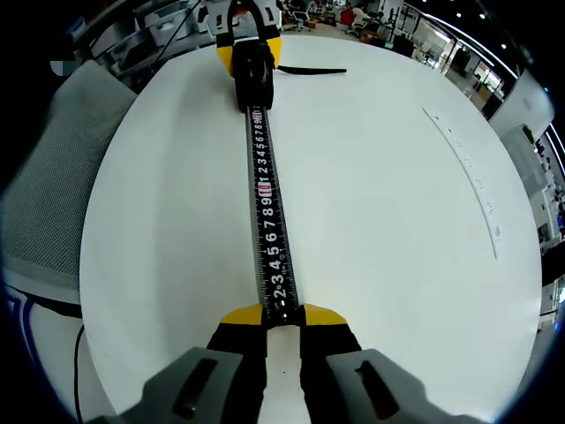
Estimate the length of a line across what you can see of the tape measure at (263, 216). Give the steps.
True span ≈ 2.4 cm
Endpoints: (252, 219), (283, 213)
Span in the image = √((283 − 252)² + (219 − 213)²) = 32 px
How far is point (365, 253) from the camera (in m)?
0.140
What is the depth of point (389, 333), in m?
0.115
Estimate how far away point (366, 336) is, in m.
0.115
